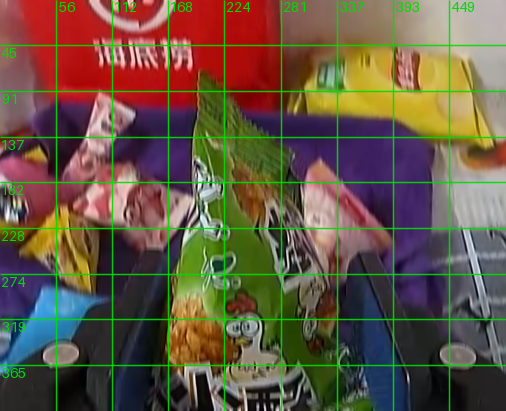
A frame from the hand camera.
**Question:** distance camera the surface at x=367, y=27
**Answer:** 468mm

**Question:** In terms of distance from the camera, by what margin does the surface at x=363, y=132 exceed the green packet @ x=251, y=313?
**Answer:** 306mm

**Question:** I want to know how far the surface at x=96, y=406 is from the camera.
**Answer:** 75mm

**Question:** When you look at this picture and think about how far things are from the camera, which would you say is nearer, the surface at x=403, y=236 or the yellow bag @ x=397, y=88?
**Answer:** the surface at x=403, y=236

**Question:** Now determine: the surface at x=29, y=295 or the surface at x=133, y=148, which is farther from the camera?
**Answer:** the surface at x=133, y=148

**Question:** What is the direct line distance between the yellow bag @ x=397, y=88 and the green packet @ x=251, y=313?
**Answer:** 374mm

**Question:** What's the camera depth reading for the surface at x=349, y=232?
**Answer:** 295mm

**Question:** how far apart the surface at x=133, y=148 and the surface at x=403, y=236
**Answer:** 257mm

